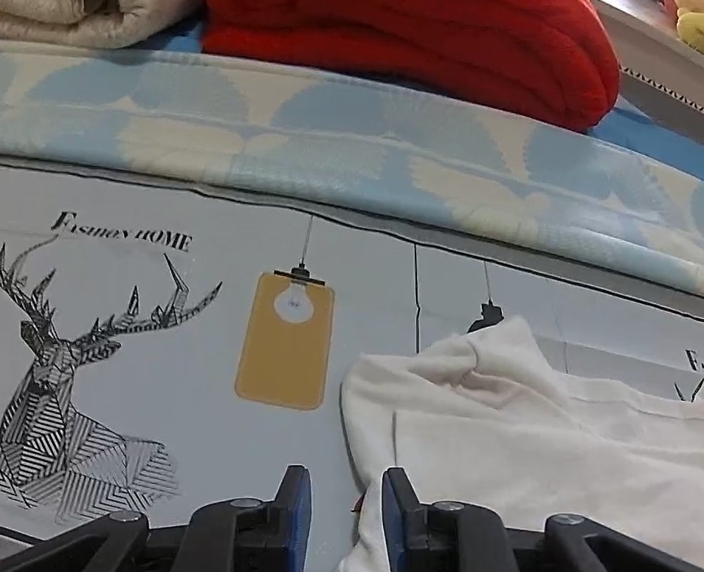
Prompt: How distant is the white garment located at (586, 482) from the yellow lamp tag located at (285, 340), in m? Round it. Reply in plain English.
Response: approx 0.23 m

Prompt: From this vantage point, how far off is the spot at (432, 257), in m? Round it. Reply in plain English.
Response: Maybe 0.48 m.

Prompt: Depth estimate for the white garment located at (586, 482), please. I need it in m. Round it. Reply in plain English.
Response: Roughly 0.34 m.

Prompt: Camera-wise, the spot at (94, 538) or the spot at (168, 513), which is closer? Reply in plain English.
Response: The spot at (94, 538) is in front.

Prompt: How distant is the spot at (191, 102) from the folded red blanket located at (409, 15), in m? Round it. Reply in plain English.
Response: About 0.28 m.

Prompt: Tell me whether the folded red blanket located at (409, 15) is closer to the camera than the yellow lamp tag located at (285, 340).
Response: no

